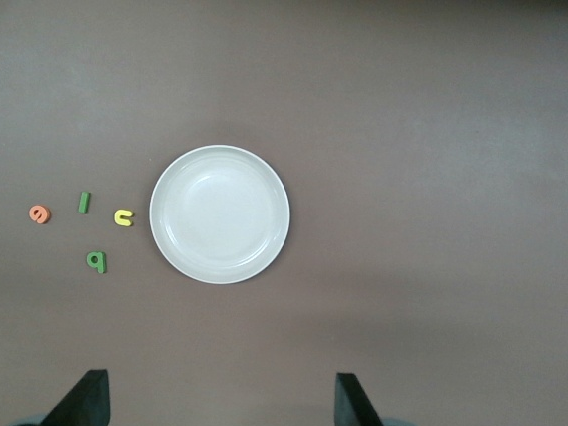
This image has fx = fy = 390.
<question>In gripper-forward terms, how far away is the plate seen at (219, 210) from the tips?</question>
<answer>40.9cm</answer>
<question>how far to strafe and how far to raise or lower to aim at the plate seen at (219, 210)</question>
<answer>3.2cm to the left, 5.8cm up</answer>
